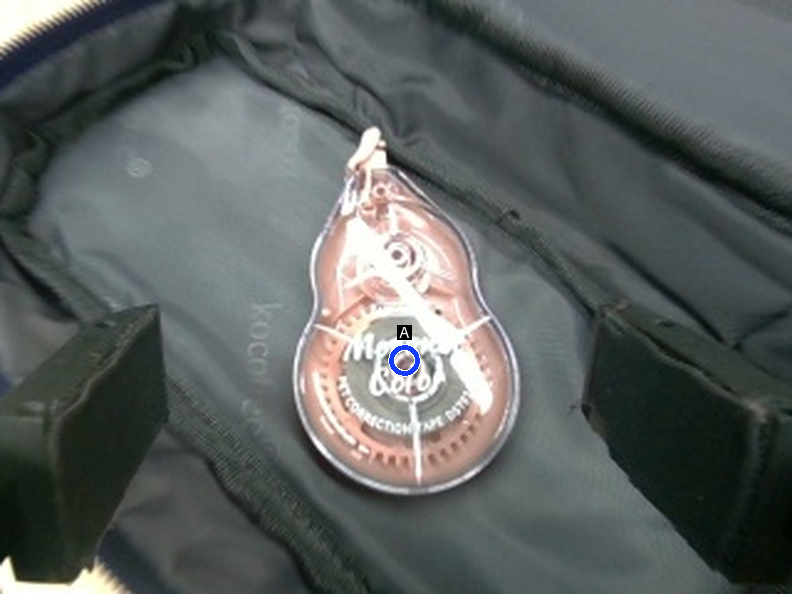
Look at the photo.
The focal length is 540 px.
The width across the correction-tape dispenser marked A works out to 2.0 in.
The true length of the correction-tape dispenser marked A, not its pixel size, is 3.1 in.
